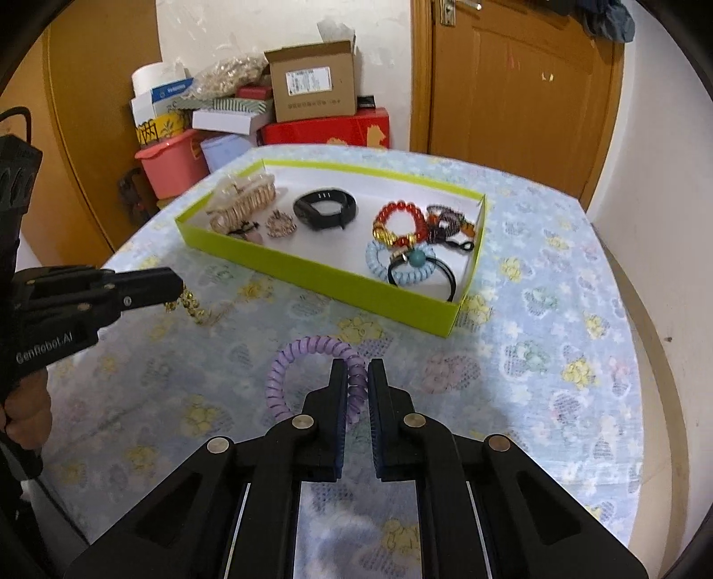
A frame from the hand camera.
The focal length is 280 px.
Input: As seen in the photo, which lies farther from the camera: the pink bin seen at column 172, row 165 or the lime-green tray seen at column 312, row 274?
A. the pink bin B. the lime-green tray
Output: A
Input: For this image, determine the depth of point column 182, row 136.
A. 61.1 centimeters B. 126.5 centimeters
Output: A
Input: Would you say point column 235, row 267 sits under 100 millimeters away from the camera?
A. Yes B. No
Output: B
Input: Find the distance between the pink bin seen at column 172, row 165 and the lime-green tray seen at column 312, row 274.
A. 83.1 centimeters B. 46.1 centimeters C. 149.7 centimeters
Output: A
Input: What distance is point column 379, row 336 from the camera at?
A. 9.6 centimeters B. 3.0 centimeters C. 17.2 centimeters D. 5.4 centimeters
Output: C
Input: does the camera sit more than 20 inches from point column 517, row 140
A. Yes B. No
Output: A
